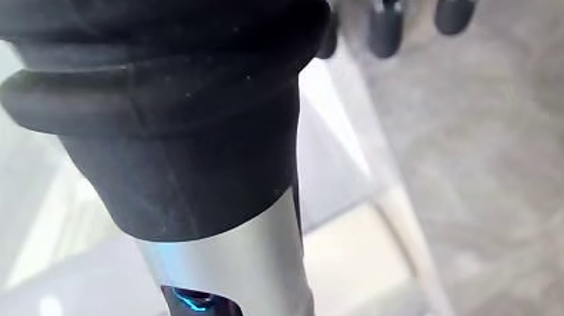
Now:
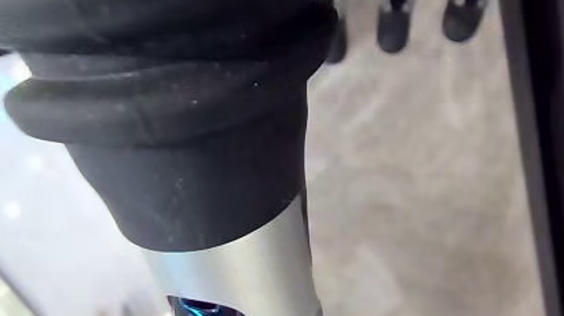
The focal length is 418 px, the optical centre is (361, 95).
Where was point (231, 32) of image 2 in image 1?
on the gripper
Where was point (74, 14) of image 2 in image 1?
on the gripper
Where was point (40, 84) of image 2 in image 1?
on the gripper
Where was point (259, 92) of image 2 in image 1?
on the gripper
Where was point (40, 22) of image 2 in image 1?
on the gripper
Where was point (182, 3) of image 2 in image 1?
on the gripper
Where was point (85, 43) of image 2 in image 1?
on the gripper
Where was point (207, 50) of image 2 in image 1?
on the gripper
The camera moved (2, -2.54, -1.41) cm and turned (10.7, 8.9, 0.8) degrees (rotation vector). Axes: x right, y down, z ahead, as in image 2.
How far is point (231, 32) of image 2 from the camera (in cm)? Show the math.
In image 1: it moves with the camera, so can't triangulate
Depth by eye ≈ 5.4 cm
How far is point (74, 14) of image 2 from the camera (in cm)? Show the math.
In image 1: it moves with the camera, so can't triangulate
Depth by eye ≈ 4.7 cm
